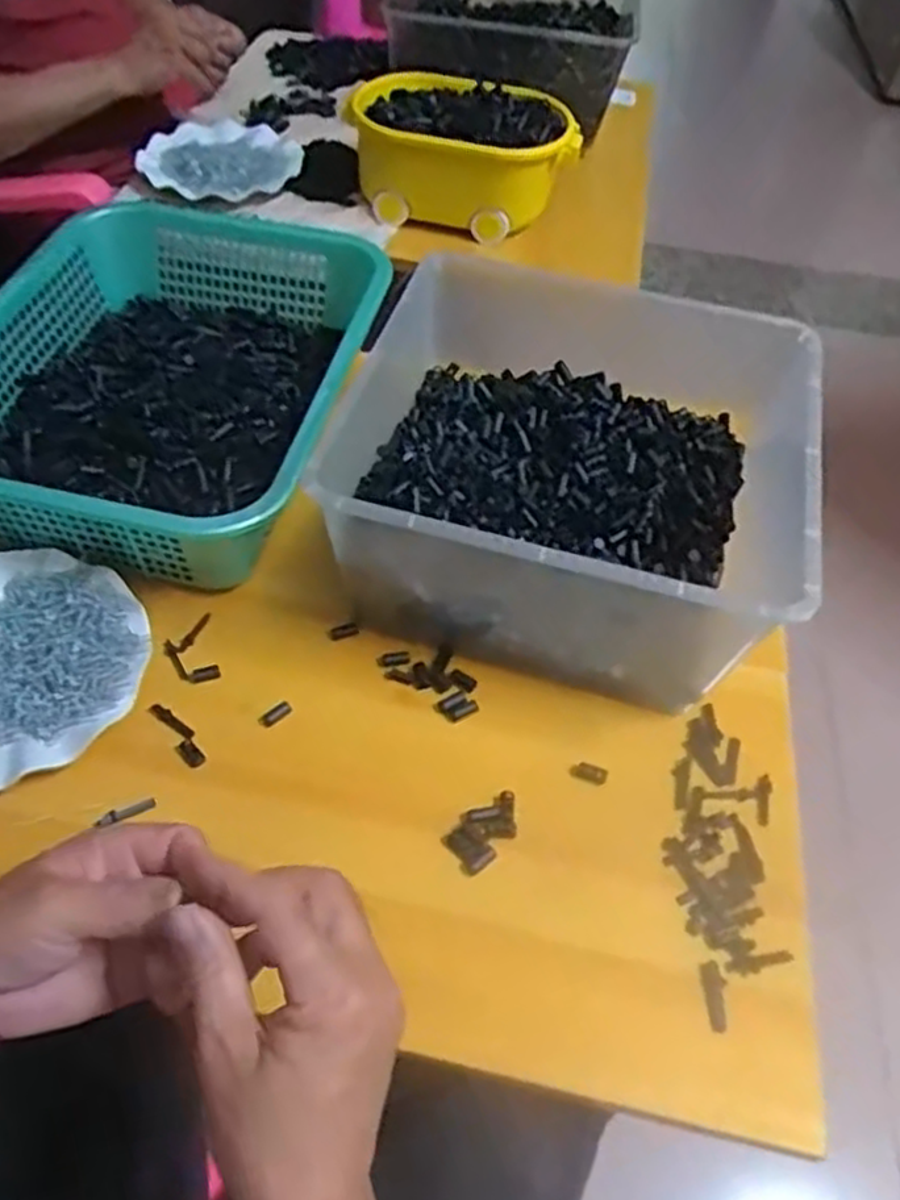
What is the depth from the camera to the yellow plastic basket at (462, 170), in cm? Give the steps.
Edge pixels: (357, 146), (582, 146)
True size across the view: about 24.3 cm
Size in the image = 582 - 357 = 225 px
Focal length: about 900 px
Distance = focal length * true size / size in the image = 900 * 24.3 / 225 = 97.2 cm
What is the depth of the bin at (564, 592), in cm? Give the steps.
Edge pixels: (304, 482), (822, 482)
True size across the view: about 37.3 cm
Size in the image = 822 - 304 = 518 px
Distance = focal length * true size / size in the image = 900 * 37.3 / 518 = 64.8 cm
